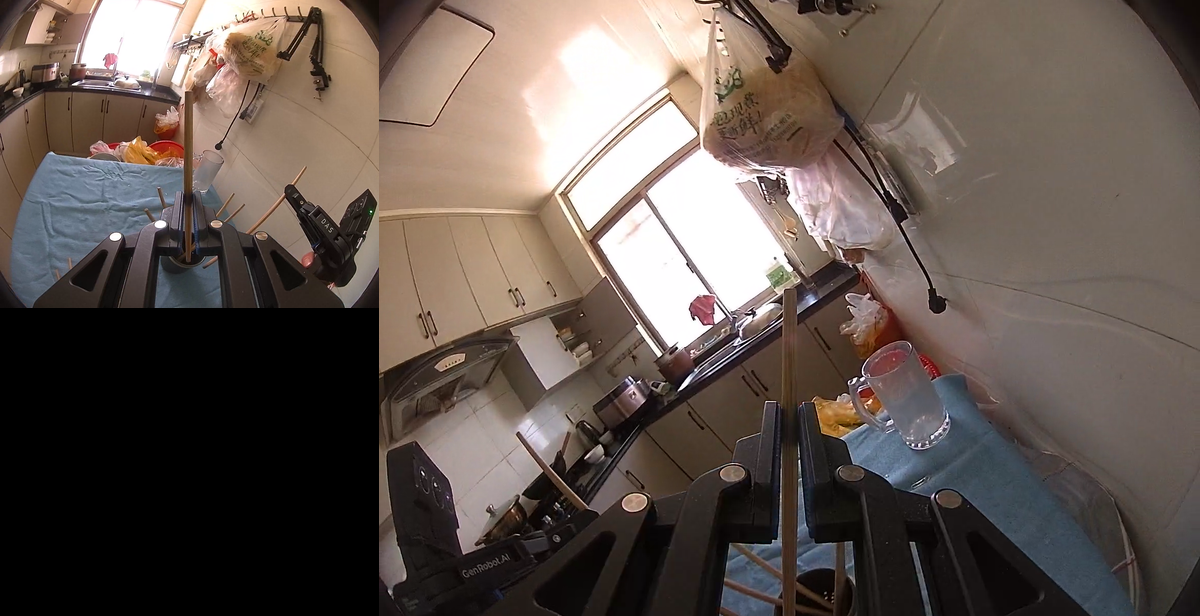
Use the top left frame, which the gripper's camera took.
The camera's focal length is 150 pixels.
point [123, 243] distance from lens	5.9cm.
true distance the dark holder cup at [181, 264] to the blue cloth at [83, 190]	35.1cm.
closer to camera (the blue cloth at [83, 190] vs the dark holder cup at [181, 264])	The dark holder cup.
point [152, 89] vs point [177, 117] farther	Point [152, 89].
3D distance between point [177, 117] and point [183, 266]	111.4cm.
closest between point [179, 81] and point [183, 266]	Point [183, 266].
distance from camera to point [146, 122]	138.1cm.
